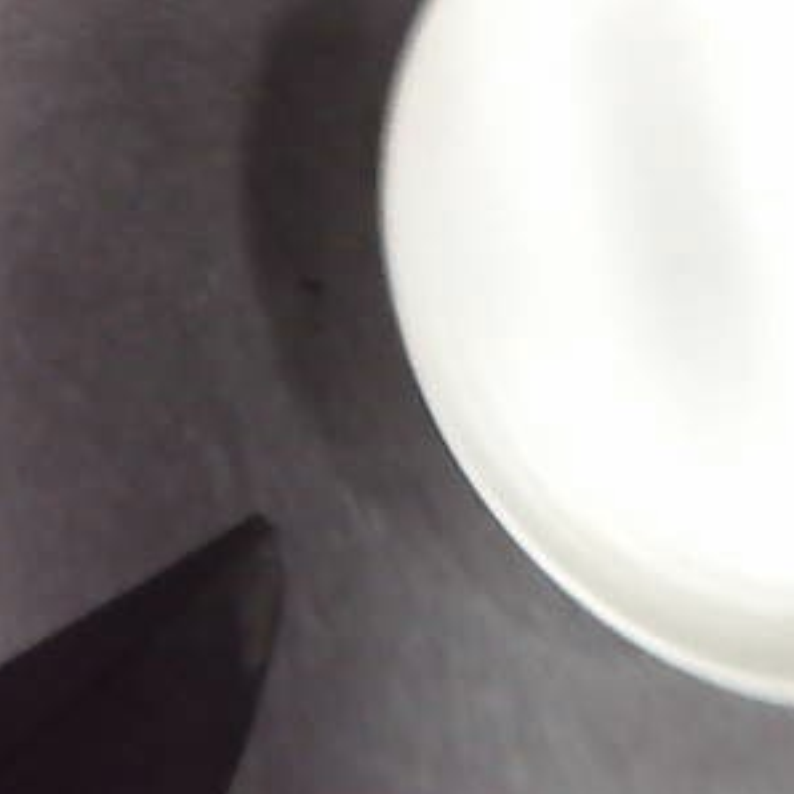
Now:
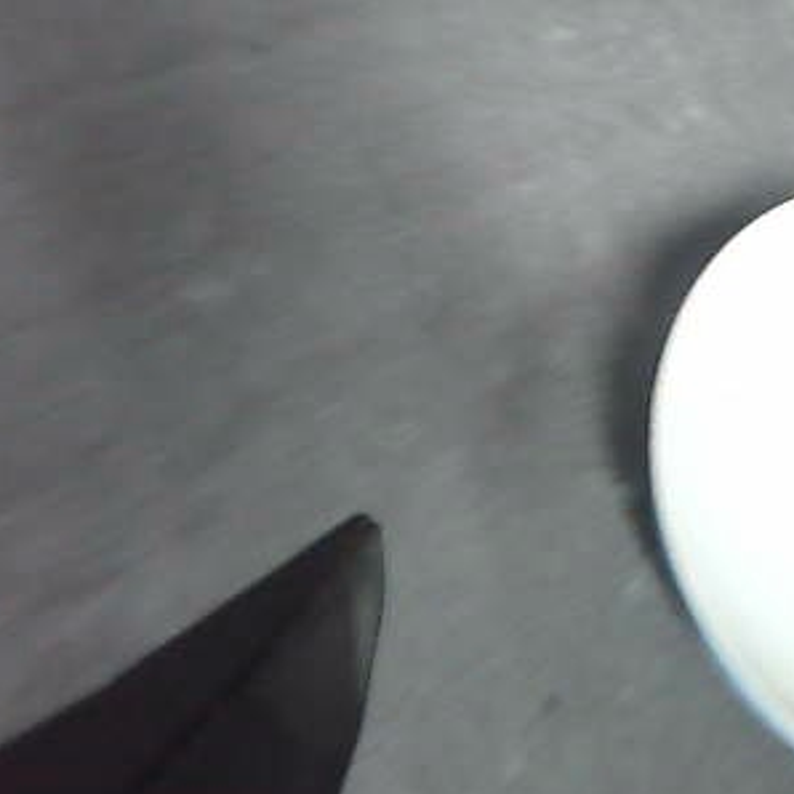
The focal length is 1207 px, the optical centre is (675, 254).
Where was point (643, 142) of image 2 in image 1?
out of view
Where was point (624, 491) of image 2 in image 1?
out of view
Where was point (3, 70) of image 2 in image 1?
out of view
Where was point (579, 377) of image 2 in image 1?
out of view
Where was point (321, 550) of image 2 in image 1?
on the gripper
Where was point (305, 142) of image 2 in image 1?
out of view
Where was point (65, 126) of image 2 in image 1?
out of view
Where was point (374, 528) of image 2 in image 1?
on the gripper
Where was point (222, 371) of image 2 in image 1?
out of view
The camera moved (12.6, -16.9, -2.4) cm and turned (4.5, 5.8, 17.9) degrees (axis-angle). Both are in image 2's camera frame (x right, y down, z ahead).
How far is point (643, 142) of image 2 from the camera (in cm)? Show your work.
In image 1: out of view, so can't triangulate
Depth ≈ 44.9 cm
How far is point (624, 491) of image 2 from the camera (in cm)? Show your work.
In image 1: out of view, so can't triangulate
Depth ≈ 39.7 cm
